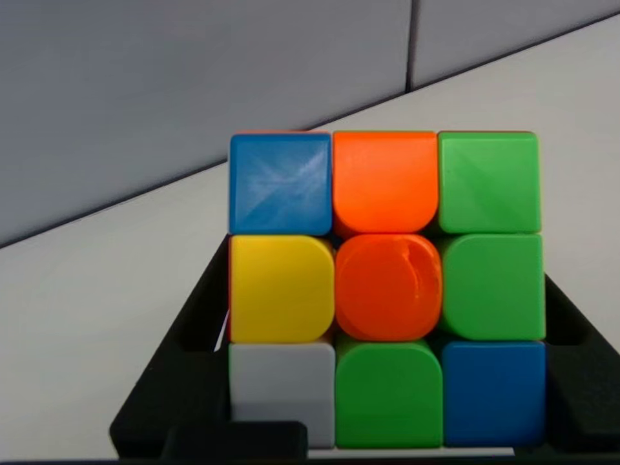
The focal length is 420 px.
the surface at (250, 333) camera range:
8 cm.
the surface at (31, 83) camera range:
15 cm.
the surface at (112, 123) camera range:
19 cm.
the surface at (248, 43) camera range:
17 cm.
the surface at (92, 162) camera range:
21 cm.
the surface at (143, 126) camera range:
19 cm.
